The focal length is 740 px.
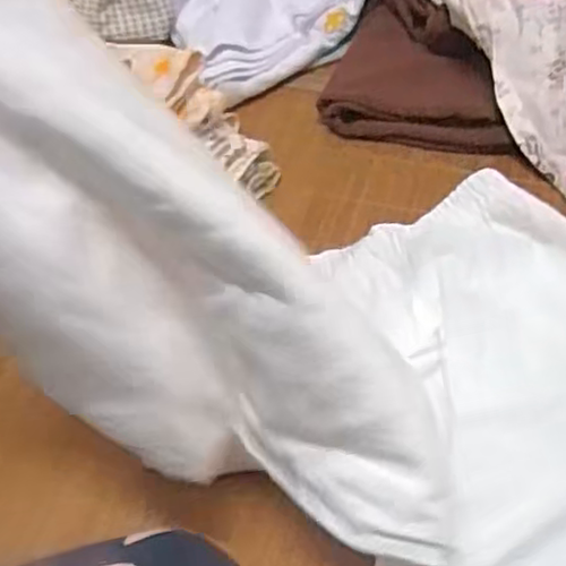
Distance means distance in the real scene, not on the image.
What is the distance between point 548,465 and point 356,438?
7.55 inches

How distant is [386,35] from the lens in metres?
0.813

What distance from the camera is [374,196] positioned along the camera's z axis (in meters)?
0.706

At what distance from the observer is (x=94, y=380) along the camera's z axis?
377 millimetres

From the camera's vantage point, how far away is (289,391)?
379 millimetres

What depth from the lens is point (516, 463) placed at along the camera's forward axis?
497mm

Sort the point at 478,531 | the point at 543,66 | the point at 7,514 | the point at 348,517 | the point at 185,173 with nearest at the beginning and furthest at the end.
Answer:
the point at 185,173
the point at 348,517
the point at 478,531
the point at 7,514
the point at 543,66

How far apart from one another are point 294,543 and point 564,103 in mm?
440

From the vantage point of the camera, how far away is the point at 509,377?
21.22 inches

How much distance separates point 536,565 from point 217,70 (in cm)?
55.6

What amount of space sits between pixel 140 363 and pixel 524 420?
290 millimetres

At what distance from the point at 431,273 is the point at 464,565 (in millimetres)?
236

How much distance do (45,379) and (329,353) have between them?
14.0 centimetres

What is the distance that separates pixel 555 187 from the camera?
673 mm

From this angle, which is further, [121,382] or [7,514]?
[7,514]

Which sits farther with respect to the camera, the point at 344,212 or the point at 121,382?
the point at 344,212

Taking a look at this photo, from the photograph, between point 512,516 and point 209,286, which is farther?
point 512,516

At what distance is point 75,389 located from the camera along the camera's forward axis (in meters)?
0.382

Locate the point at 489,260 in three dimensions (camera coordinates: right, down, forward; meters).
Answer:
(0.172, -0.018, 0.603)

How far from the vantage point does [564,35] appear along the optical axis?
26.61 inches

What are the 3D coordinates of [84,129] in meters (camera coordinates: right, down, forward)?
(-0.080, -0.062, 0.329)

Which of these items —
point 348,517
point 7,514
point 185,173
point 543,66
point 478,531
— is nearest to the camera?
point 185,173

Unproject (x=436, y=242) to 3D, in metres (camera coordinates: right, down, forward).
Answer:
(0.130, -0.033, 0.621)
